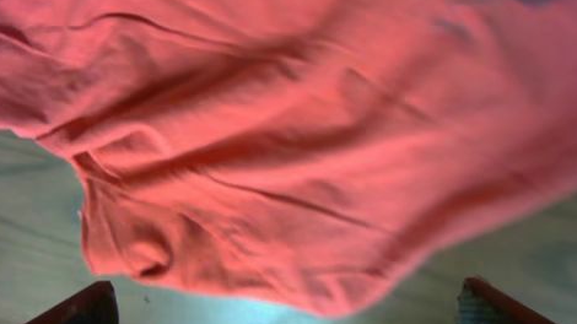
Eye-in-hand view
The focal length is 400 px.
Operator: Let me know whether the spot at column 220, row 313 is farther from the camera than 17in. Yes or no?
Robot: no
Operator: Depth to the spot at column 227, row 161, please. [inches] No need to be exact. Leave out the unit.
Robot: 9
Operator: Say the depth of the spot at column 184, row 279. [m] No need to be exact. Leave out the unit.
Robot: 0.25
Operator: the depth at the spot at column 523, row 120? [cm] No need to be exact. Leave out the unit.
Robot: 21
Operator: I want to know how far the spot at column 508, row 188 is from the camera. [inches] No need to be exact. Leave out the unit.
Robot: 9
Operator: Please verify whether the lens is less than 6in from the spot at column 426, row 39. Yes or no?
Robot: no
